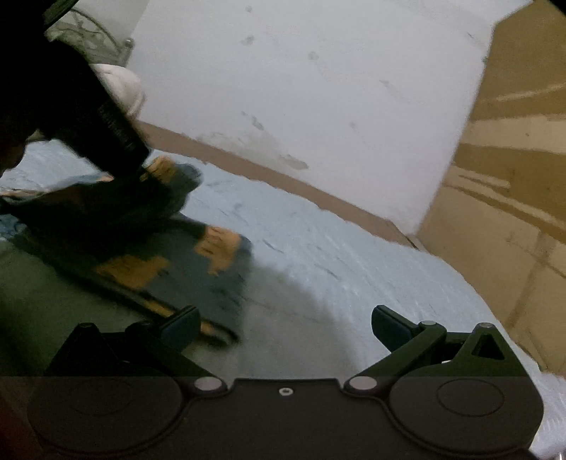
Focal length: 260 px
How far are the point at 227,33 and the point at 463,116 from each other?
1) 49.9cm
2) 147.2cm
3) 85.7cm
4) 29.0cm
2

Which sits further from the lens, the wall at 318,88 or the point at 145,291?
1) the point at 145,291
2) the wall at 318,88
2

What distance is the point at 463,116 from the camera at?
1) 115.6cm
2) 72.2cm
1

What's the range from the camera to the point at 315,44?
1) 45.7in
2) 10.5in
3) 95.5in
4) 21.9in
1

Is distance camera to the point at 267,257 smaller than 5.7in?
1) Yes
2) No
2

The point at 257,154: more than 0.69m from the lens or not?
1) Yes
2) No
1

